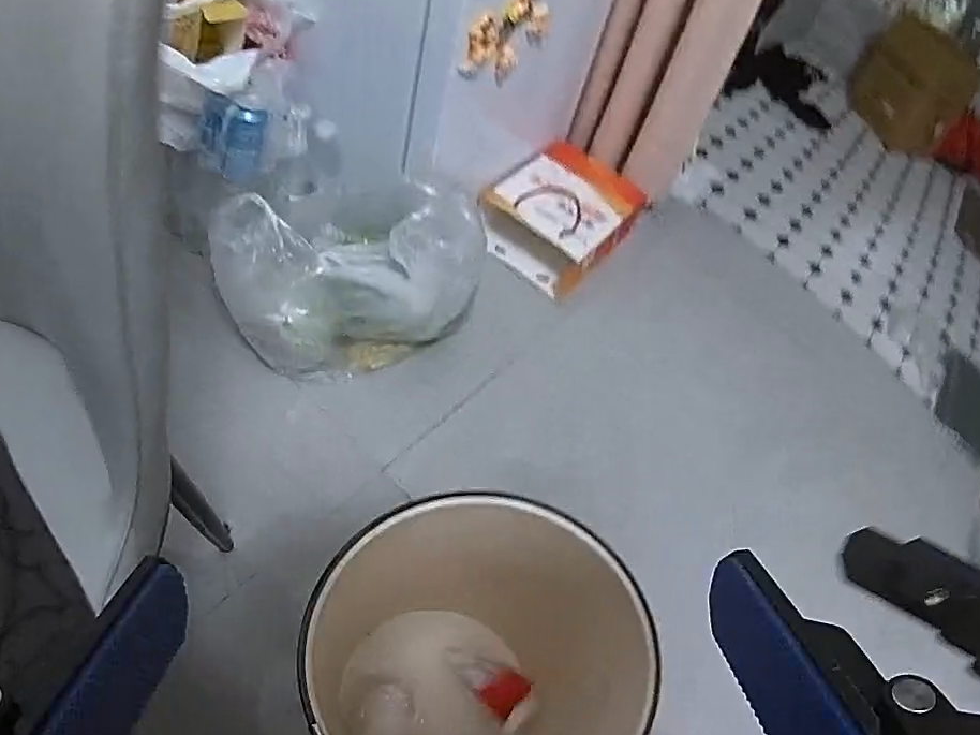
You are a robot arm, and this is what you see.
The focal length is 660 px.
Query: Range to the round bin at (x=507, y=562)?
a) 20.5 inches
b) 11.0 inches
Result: a)
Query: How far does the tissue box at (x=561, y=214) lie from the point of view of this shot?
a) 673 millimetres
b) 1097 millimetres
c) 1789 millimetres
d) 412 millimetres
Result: b)
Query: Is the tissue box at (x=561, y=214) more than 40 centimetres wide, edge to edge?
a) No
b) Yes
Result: a)
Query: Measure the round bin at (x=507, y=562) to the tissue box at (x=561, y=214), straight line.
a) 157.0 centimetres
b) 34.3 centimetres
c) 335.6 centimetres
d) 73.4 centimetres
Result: d)
